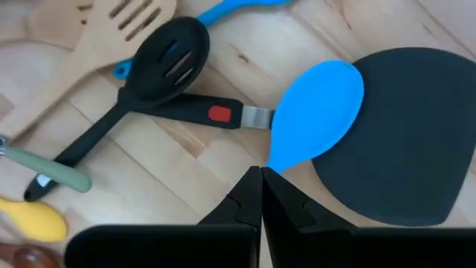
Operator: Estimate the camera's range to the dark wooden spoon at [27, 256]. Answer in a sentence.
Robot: I'd estimate 10.7 inches.
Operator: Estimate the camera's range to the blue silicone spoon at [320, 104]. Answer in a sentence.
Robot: I'd estimate 7.5 inches.
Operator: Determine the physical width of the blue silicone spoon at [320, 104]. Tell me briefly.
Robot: Just about 2.2 inches.
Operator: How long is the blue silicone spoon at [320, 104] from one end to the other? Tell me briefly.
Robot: Maybe 3.8 inches.
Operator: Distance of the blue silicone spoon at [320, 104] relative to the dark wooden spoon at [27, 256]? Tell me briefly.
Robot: Straight line: 13.9 inches.
